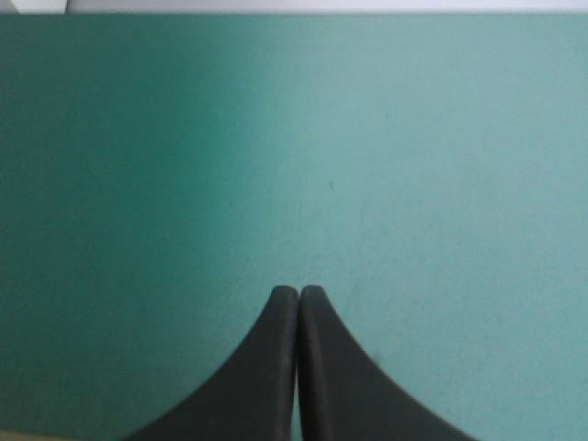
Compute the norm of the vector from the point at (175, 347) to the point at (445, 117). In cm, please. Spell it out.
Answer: twenty-nine centimetres
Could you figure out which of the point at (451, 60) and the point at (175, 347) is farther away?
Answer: the point at (451, 60)
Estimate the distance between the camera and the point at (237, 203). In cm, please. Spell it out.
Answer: thirty-seven centimetres
